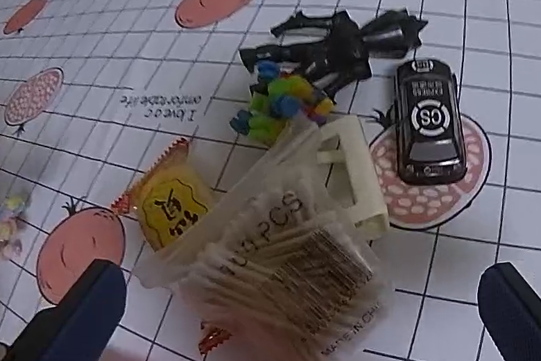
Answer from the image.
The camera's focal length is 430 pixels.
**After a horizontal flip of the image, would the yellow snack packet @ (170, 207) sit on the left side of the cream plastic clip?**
No.

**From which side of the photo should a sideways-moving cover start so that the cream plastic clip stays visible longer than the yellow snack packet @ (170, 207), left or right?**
Left.

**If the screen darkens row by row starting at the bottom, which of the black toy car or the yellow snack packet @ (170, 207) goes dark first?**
The yellow snack packet.

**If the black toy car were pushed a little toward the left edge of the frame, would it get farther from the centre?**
No.

